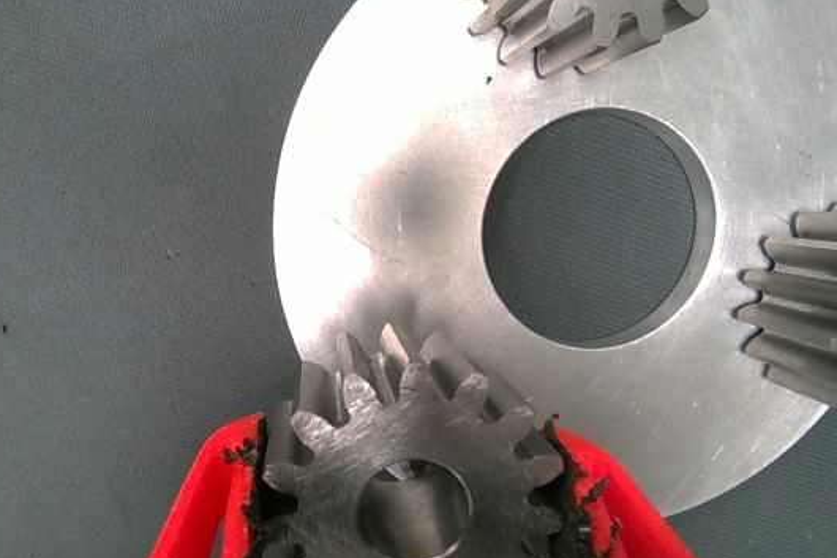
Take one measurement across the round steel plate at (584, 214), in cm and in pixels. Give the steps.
True size ≈ 11.0 cm
Edges: (273, 214), (788, 214)
Size in pixels = 788 - 273 = 515 px
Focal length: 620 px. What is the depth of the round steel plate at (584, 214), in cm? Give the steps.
Depth = focal length · true size / size in pixels = 620 · 11.0 / 515 = 13.2 cm
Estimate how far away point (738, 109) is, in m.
0.127
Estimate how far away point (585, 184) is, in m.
0.136
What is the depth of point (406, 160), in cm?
12.7
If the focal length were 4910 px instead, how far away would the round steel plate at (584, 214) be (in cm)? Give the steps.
Depth = focal length · true size / size in pixels = 4910 · 11.0 / 515 = 104.9 cm
